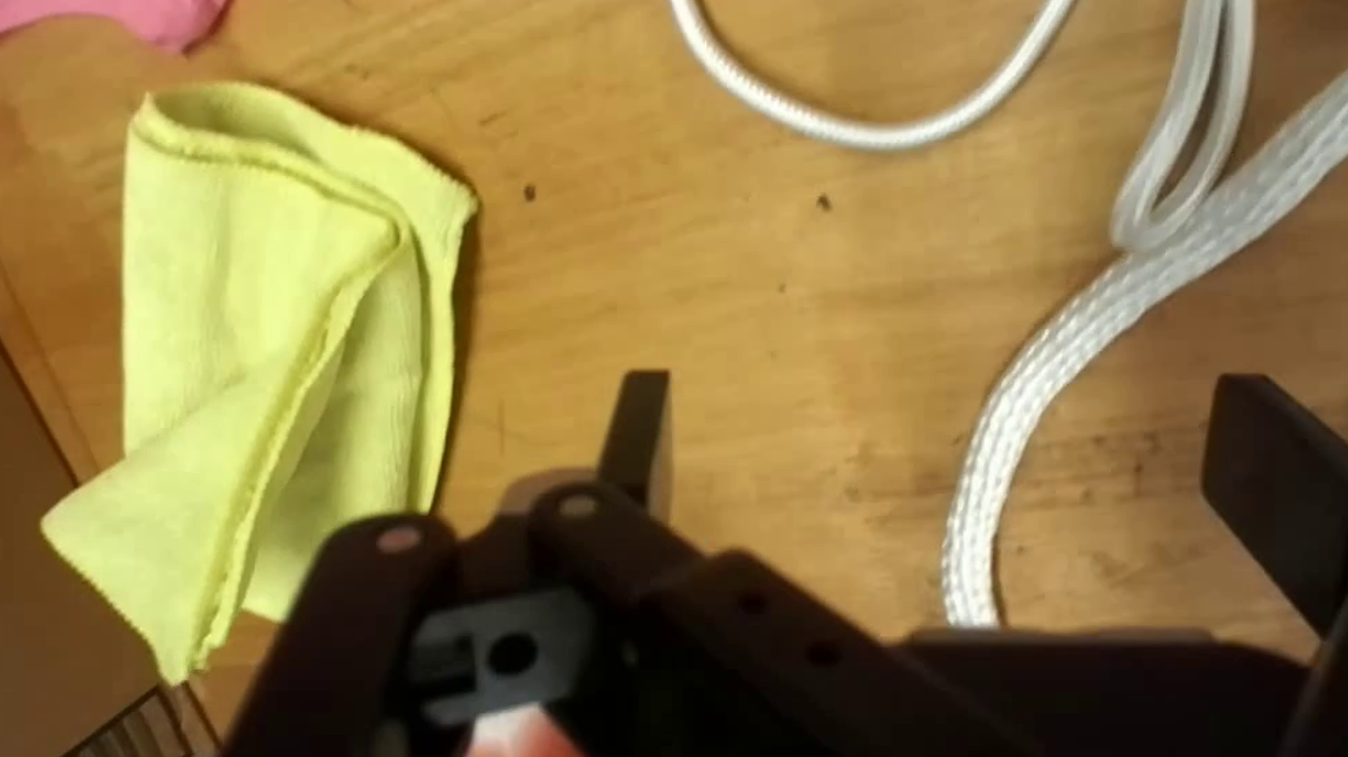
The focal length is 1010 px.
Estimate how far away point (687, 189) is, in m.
0.281
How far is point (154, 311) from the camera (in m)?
0.325
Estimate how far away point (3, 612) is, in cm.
40.6
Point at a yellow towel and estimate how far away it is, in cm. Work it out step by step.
Position in the image: (294, 220)
Edge pixels: (204, 664), (324, 117)
Apparent span = √((324 − 204)² + (664 − 117)²) = 560 px
Physical span ≈ 16.7 cm
Distance from the camera = focal length × physical span ÷ apparent span = 1010 × 16.7 ÷ 560 = 30.1 cm
